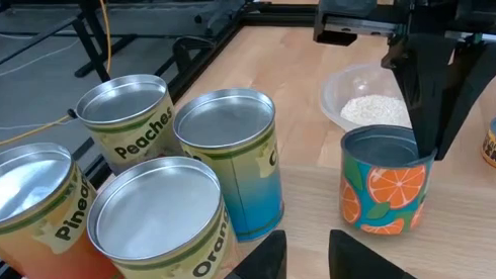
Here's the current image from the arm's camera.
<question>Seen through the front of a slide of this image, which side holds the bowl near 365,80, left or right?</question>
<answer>Right.</answer>
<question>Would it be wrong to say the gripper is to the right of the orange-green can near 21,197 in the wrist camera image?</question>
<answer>No.</answer>
